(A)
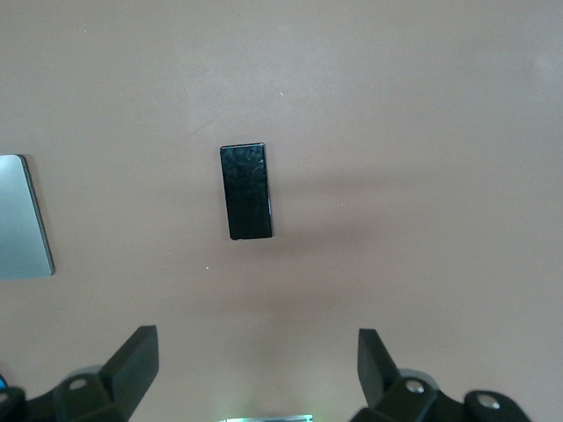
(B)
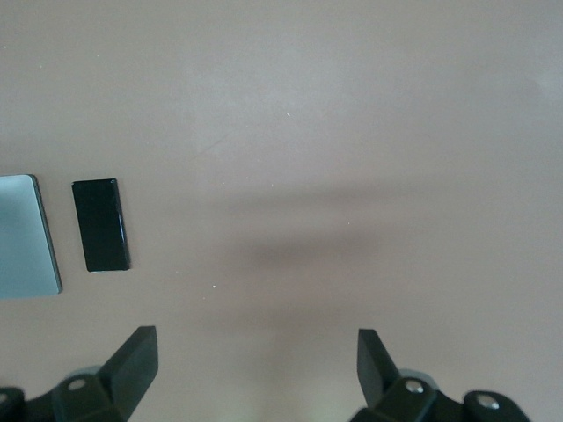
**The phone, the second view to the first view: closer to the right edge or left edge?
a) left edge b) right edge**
b

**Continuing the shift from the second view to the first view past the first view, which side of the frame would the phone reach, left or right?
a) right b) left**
a

